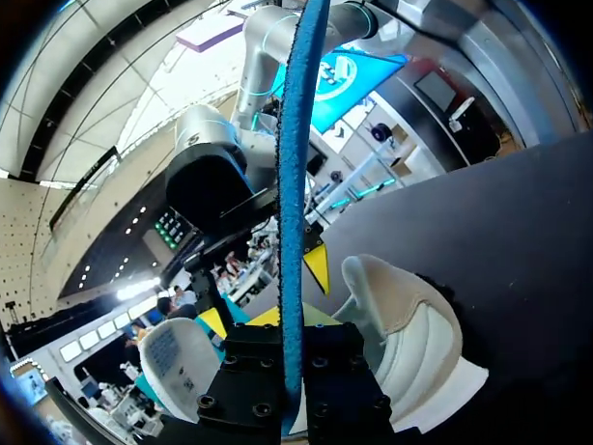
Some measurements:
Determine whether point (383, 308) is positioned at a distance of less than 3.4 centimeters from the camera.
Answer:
no
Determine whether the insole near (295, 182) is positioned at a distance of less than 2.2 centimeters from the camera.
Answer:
no
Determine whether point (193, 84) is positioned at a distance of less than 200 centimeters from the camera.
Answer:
no
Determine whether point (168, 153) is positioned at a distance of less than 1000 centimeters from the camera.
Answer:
yes
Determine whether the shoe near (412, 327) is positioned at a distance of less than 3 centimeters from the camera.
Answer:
no
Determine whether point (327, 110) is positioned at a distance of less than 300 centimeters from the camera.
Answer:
yes
